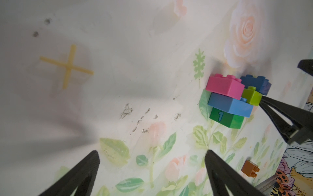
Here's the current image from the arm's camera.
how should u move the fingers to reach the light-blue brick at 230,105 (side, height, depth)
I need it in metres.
0.099 meters to the right, 0.012 meters up, 0.058 meters forward
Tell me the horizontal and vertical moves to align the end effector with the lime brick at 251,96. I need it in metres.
0.142 meters to the right, 0.014 meters up
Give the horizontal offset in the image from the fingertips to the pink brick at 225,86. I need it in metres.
0.091 meters to the right
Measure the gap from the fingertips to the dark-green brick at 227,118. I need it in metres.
0.124 meters
